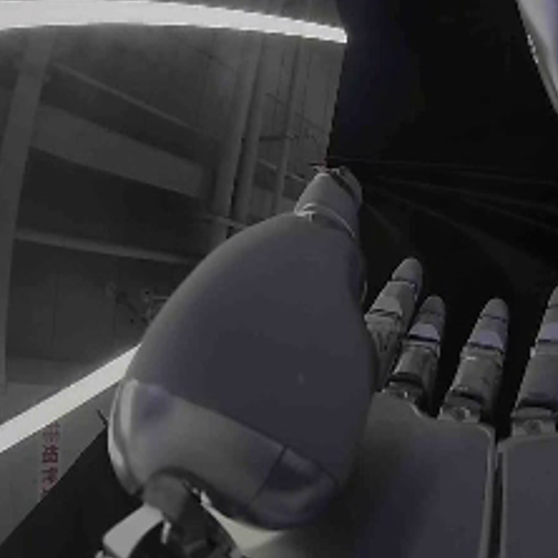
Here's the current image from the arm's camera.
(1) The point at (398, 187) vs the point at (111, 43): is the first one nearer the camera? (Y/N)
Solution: Y
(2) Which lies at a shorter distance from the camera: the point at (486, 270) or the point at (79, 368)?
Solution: the point at (486, 270)
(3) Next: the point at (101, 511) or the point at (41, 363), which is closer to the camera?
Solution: the point at (101, 511)
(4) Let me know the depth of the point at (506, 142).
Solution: 0.95 meters
